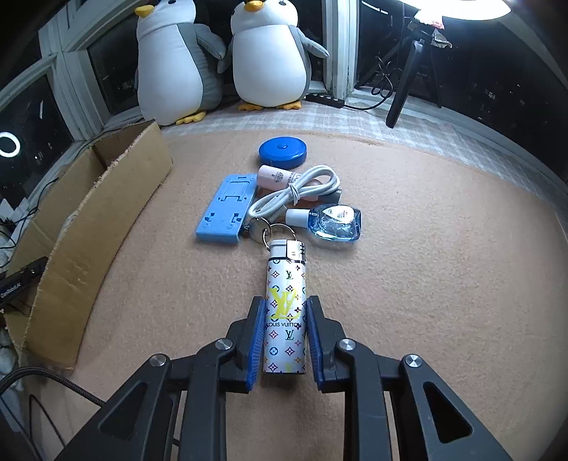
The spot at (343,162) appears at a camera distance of 8.3 inches.
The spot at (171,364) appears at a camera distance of 2.6 inches.
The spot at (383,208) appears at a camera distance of 6.8 inches.
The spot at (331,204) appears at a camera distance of 6.3 inches.
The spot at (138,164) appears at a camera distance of 6.5 inches.
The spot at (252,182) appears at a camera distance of 7.5 inches.
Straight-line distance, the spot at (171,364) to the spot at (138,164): 7.2 inches.
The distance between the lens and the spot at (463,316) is 4.6 inches.
